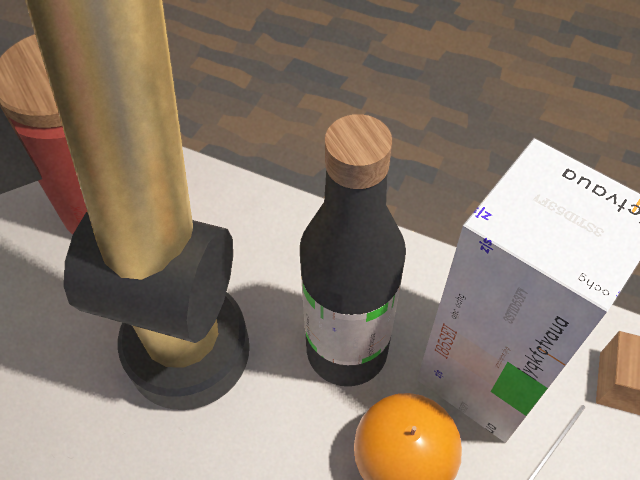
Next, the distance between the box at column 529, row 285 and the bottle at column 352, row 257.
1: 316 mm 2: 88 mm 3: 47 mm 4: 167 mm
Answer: 2
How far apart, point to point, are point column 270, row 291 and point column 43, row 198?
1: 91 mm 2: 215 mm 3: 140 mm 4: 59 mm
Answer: 2
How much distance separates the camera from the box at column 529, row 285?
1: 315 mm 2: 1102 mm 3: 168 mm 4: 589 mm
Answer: 1
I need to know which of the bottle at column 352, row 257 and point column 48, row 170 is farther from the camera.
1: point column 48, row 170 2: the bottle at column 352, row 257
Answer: 1
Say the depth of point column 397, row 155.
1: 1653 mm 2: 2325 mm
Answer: 1
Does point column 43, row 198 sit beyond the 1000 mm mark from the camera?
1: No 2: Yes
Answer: 1
